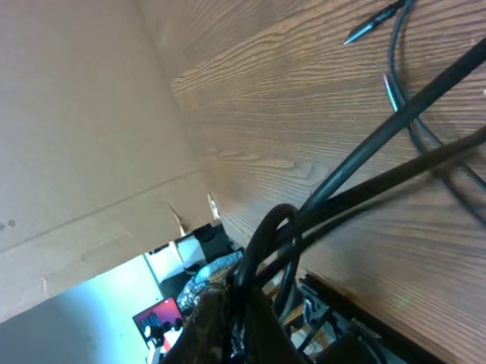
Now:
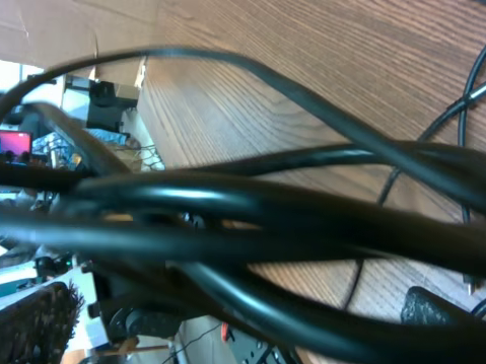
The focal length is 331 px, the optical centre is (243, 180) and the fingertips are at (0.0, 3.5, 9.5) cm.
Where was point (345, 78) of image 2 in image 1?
[333, 134]
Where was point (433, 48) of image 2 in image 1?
[370, 81]
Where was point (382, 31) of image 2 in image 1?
[332, 90]
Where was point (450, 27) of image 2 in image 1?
[368, 62]
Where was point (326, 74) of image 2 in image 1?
[320, 138]
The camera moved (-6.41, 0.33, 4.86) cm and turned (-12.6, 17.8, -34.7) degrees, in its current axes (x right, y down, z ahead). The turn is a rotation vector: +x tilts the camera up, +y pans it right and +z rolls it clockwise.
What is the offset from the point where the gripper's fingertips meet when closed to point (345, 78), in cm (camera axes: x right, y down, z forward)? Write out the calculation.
Match in image 1: (333, 134)
Lens distortion: small
Corrected for the turn = (333, 134) rotated by (12.6, -17.8, 34.7) degrees = (267, 94)
Disparity in x = 267 - 345 = -78 px
Pixels from centre = 267 - 243 = 24 px
Depth = (focal length * move right - pixels from centre * move ahead) / disparity = (331 * (-6.41) - 24 * 4.86) / (-78) = (-2121.71 - 116.64) / (-78) = -2238.35 / (-78) = 28.7 cm
Right of the camera = (x - centre x) * depth / focal length = (345 - 243) * 28.7 / 331 = 8.8 cm
Down from the camera = (y - centre y) * depth / focal length = (78 - 180) * 28.7 / 331 = -8.8 cm
Offset = (right, down, depth) - fingertips = (8.8, -8.8, 28.7) - (0.0, 3.5, 9.5) = (8.8, -12.3, 19.2) cm
Would closing now pinch that exact spot? no
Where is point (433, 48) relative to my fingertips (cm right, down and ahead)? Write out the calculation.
Match in image 1: (370, 81)
Lens distortion: small
Corrected for the turn = (370, 81) rotated by (12.6, -17.8, 34.7) degrees = (324, 74)
Disparity in x = 324 - 433 = -109 px
Pixels from centre = 324 - 243 = 81 px
Depth = (focal length * move right - pixels from centre * move ahead) / disparity = (331 * (-6.41) - 81 * 4.86) / (-109) = (-2121.71 - 393.66) / (-109) = -2515.37 / (-109) = 23.1 cm
Right of the camera: about 13.5 cm
Down from the camera: about -9.3 cm
Offset = (right, down, depth) - fingertips = (13.5, -9.3, 23.1) - (0.0, 3.5, 9.5) = (13.5, -12.8, 13.6) cm
Would closing now pinch that exact spot? no
